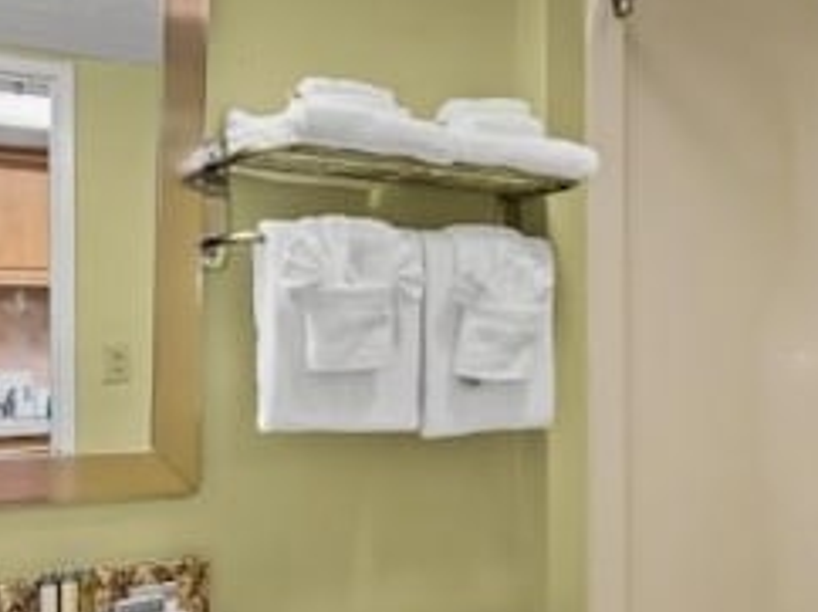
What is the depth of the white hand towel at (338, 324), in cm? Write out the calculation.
Edges: (338, 216), (338, 433)
Actual size ~ 36.4 cm
Apparent size = 433 - 216 = 217 px
Focal length ~ 1040 px
Distance = focal length * actual size / apparent size = 1040 * 36.4 / 217 = 174.5 cm
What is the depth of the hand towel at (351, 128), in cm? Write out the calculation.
Edges: (224, 122), (448, 136)
Actual size ~ 35.8 cm
Apparent size = sqrt((448 - 224)**2 + (136 - 122)**2) = 224 px
Distance = focal length * actual size / apparent size = 1040 * 35.8 / 224 = 166.2 cm
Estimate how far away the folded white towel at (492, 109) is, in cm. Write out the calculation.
Edges: (439, 108), (532, 108)
Actual size ~ 16.7 cm
Apparent size = 532 - 439 = 93 px
Distance = focal length * actual size / apparent size = 1040 * 16.7 / 93 = 186.8 cm
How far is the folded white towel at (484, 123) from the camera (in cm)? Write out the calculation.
Edges: (436, 119), (544, 126)
Actual size ~ 19.2 cm
Apparent size = sqrt((544 - 436)**2 + (126 - 119)**2) = 108 px
Distance = focal length * actual size / apparent size = 1040 * 19.2 / 108 = 184.9 cm
